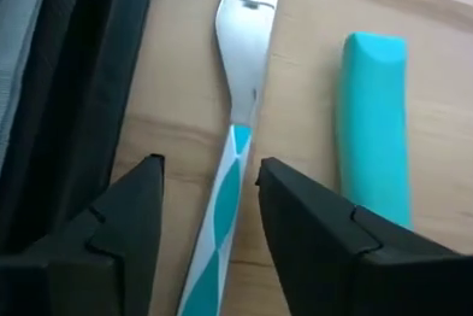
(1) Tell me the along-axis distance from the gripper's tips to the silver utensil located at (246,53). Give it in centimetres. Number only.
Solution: 2.8
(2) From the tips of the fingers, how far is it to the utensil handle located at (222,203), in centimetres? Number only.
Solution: 0.6
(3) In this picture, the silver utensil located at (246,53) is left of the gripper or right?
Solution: right
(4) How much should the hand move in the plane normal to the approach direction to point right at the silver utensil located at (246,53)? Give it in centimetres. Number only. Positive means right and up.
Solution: (1.0, 3.0)
